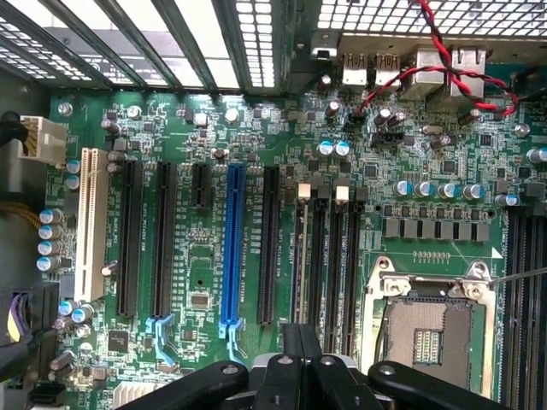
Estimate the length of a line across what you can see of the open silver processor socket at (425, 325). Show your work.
True span ≈ 7.8 cm
Endpoints: (362, 322), (494, 329)
Span in pixels = √((494 − 362)² + (329 − 322)²) = 132 px
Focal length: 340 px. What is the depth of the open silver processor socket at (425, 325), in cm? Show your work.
Depth = focal length × true span / span in pixels = 340 × 7.8 / 132 = 20.1 cm
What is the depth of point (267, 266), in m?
0.190
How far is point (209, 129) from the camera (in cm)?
20.0
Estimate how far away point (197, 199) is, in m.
0.191
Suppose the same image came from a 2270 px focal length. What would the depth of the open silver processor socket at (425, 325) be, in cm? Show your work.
Depth = focal length × true span / span in pixels = 2270 × 7.8 / 132 = 134.1 cm
